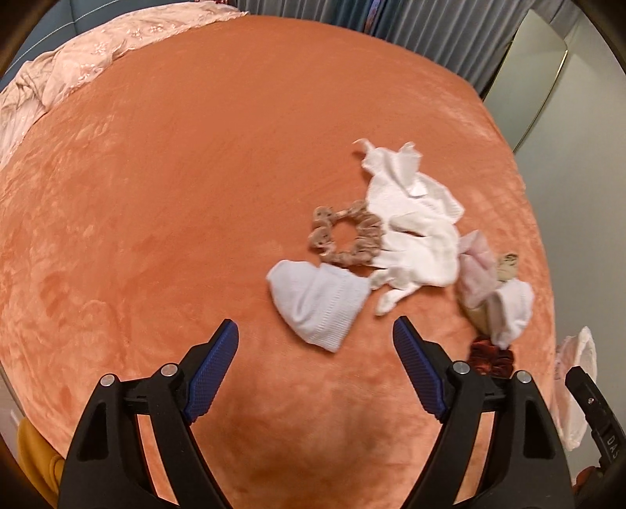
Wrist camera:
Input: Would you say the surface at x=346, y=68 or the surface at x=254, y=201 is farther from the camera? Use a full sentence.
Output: Of the surface at x=346, y=68 and the surface at x=254, y=201, the more remote from the camera is the surface at x=346, y=68.
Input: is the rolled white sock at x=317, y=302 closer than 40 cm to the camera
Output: yes
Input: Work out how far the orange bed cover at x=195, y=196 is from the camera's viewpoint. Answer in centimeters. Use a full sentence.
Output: The range from the camera to the orange bed cover at x=195, y=196 is 23.1 cm.
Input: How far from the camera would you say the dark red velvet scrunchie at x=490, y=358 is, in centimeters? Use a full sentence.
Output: The range from the camera to the dark red velvet scrunchie at x=490, y=358 is 17.9 cm.
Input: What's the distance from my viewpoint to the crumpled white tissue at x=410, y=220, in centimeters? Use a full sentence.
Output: Seen from the camera, the crumpled white tissue at x=410, y=220 lies at a depth of 24.3 cm.
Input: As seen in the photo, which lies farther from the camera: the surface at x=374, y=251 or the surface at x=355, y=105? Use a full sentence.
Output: Comparing the surface at x=355, y=105 and the surface at x=374, y=251, the more distant object is the surface at x=355, y=105.
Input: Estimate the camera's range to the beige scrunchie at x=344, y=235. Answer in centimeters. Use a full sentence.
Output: The beige scrunchie at x=344, y=235 appears at a camera distance of 24.1 cm.
